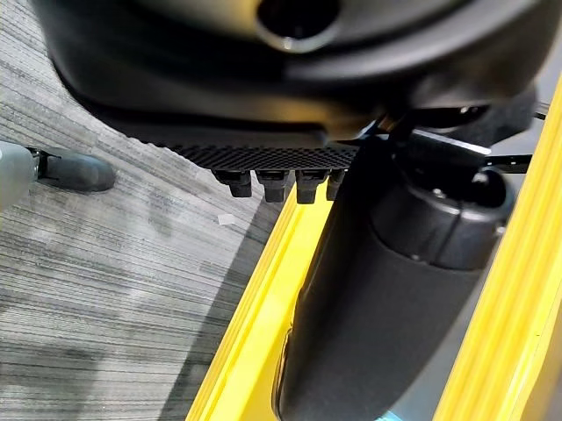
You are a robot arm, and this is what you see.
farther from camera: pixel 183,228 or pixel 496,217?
Pixel 183,228 is the farther one.
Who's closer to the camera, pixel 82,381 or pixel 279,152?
Pixel 279,152 sits closer.
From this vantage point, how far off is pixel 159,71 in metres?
That's 0.049 metres.
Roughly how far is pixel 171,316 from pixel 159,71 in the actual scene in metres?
approx 0.718 metres
